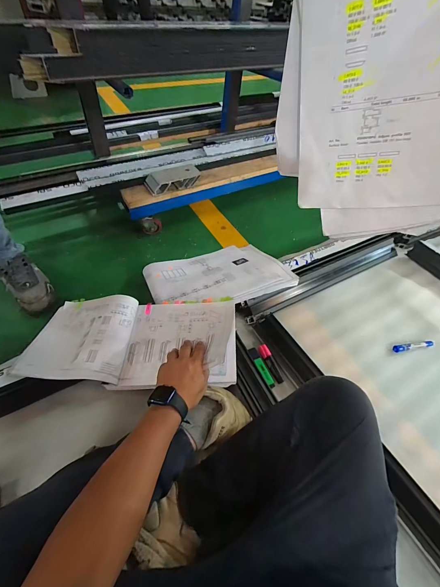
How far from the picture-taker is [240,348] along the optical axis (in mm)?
756

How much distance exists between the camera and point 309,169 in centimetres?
30.1

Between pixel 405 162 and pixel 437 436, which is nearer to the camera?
pixel 405 162

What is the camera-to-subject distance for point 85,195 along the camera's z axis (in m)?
1.131

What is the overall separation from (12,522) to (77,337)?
360mm

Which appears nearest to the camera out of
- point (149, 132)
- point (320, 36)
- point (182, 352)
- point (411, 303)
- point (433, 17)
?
point (433, 17)

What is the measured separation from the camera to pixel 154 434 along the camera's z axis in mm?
441

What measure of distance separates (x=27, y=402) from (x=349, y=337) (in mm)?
852

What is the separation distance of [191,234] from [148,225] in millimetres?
172

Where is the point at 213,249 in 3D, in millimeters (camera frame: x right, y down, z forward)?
(-26, -172, 1022)

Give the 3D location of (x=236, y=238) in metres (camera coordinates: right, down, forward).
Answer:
(0.064, -0.220, 1.058)

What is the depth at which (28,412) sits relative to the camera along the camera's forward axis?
0.610 m

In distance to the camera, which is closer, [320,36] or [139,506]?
[320,36]

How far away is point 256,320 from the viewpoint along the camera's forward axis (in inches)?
32.64

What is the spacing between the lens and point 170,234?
105.2 cm

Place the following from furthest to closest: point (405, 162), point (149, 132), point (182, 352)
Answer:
point (149, 132) > point (182, 352) > point (405, 162)

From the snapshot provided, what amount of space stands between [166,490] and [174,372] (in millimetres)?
189

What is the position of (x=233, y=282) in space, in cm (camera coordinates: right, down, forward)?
(4.0, -3.7, 83.1)

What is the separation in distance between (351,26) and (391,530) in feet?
2.125

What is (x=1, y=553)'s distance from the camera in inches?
12.77

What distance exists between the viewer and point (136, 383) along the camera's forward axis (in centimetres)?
62.7

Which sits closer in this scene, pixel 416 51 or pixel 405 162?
pixel 416 51

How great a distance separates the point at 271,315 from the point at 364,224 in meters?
0.523
